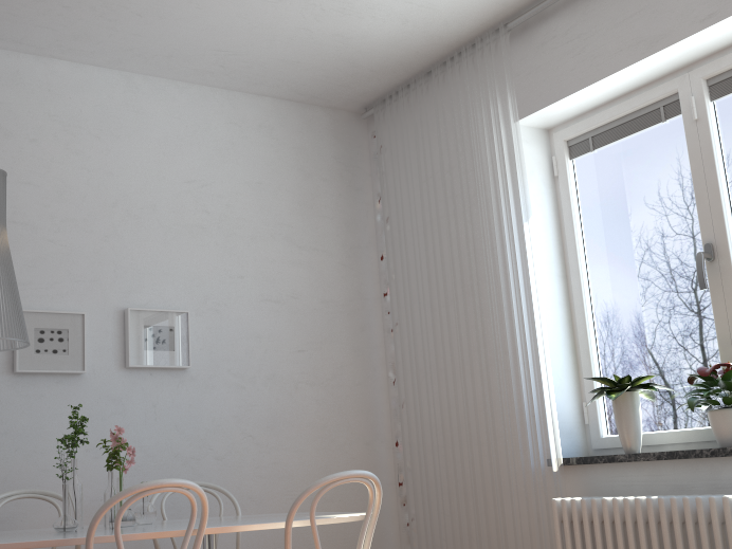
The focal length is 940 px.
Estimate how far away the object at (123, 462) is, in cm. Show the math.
Opposite edges: (121, 426), (121, 491)
Real span ~ 22.8 cm
Apparent span = 491 - 426 = 65 px
Depth = focal length * real span / apparent span = 940 * 22.8 / 65 = 329.7 cm
